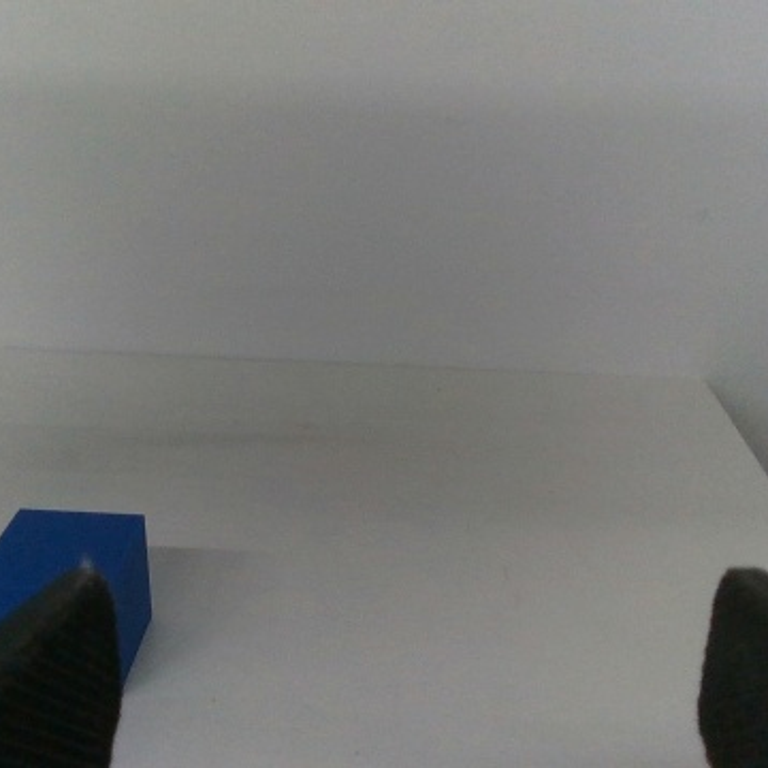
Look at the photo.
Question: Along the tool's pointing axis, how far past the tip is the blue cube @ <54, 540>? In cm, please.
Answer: The blue cube @ <54, 540> is 22.7 centimetres ahead.

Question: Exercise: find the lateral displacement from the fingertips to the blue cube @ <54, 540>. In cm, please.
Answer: Something like 12.4 centimetres left.

